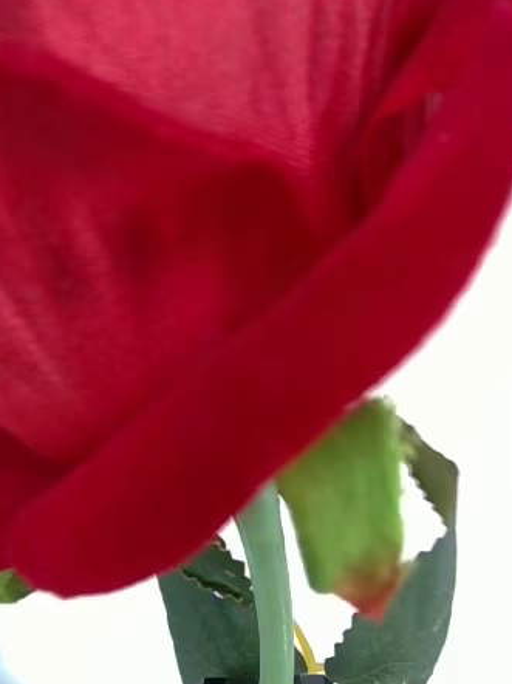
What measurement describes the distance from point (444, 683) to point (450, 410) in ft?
0.400

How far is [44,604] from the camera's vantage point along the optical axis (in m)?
0.239

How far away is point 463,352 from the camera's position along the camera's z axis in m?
0.247

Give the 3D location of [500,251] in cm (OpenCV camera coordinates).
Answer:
(9.7, -3.6, 24.6)

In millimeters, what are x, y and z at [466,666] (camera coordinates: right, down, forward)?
(93, 143, 256)

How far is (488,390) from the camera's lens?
0.817ft

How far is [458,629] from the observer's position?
254mm

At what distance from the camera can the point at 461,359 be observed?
9.73 inches

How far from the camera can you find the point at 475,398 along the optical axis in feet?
0.816

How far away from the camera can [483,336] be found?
24.7 centimetres

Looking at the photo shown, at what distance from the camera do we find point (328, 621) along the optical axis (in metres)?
0.242

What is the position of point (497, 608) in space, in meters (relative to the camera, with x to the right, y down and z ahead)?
(0.105, 0.116, 0.255)

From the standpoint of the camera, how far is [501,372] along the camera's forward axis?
24.9cm
